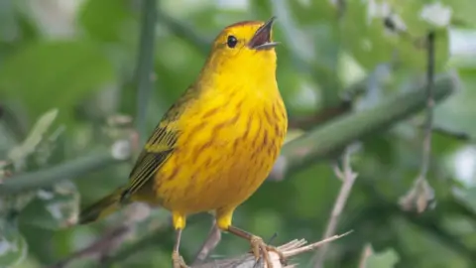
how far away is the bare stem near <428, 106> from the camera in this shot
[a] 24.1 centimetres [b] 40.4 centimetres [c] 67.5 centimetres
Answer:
c
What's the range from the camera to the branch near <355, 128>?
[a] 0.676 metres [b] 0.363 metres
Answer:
a
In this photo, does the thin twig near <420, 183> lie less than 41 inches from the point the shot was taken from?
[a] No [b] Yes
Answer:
b
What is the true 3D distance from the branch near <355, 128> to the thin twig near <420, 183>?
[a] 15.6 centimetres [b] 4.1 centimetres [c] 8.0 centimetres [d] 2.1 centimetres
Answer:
b
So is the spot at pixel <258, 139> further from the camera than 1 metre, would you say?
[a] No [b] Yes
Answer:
a
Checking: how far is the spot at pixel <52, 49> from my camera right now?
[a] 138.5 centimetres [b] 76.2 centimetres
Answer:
b
